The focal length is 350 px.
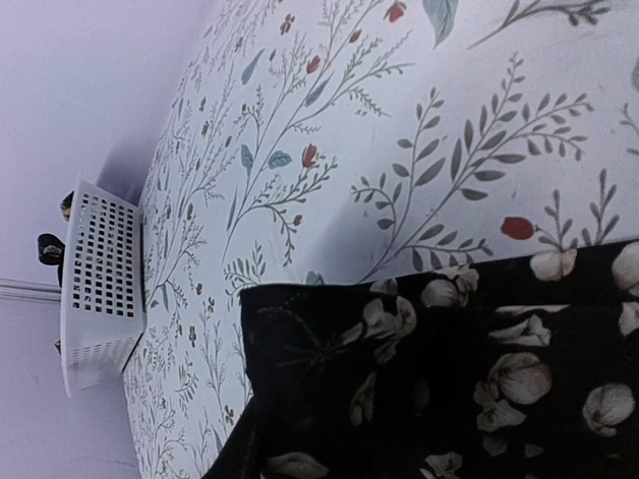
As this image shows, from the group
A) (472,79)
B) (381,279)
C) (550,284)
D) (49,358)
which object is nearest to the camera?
(550,284)

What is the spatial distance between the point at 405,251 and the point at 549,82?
0.070m

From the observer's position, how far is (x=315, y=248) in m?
0.148

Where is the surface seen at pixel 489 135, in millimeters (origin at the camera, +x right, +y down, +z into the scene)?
(51, -31, 91)

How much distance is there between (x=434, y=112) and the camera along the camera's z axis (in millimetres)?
107

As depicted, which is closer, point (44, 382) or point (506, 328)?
point (506, 328)

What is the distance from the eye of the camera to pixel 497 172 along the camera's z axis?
0.292 ft

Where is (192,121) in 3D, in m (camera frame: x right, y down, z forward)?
(-0.128, -0.119, 0.322)

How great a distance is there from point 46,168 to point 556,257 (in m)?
0.614

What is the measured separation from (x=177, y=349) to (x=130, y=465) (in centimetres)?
41.4

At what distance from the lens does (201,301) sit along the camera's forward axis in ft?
0.788

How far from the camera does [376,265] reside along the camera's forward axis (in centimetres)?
12.1

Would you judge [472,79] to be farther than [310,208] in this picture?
No

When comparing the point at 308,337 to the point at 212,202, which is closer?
the point at 308,337

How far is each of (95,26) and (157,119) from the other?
169 mm

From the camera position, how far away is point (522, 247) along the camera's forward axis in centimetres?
8.1

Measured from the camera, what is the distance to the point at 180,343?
27.2 cm

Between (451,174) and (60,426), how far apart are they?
69.9 centimetres

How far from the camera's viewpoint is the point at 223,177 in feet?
0.770

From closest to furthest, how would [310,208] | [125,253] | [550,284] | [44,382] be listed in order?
[550,284] → [310,208] → [125,253] → [44,382]

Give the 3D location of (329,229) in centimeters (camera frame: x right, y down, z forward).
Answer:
(0.4, -0.4, 14.3)

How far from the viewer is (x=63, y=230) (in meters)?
0.516

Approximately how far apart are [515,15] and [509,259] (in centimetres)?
7.8
